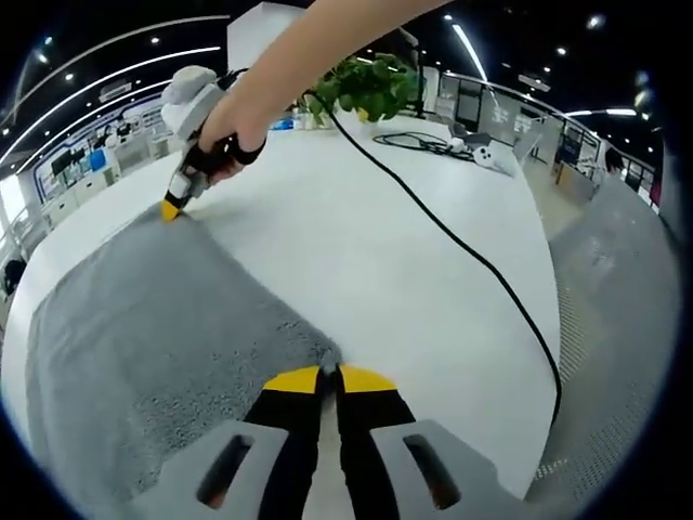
**Find out if point (x=476, y=104) is farther than 110 inches from the camera
Write 1 for yes and 0 for no.**
1

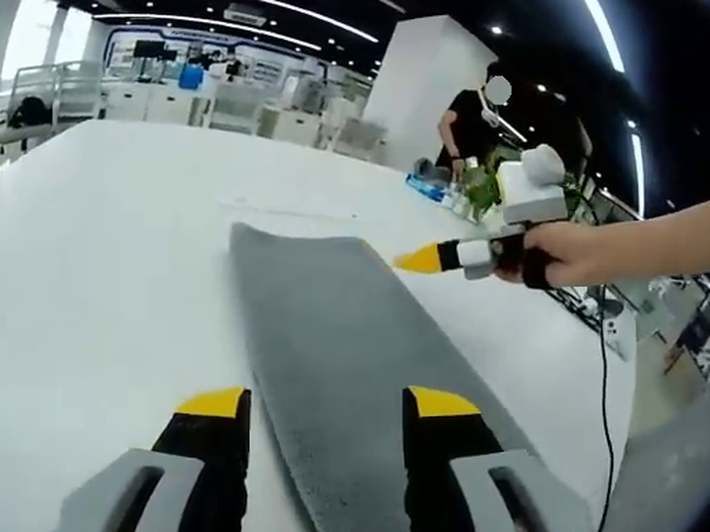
**Find out if point (x=178, y=172) is farther than 30 inches from the camera
Write 1 for yes and 0 for no.**
0

